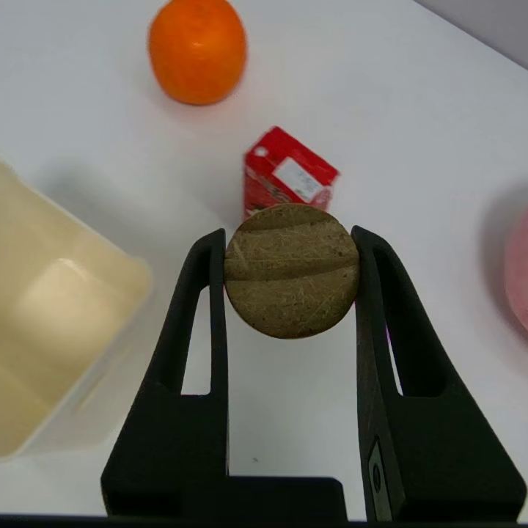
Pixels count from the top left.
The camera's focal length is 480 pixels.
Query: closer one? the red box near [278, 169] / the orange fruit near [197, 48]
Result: red box
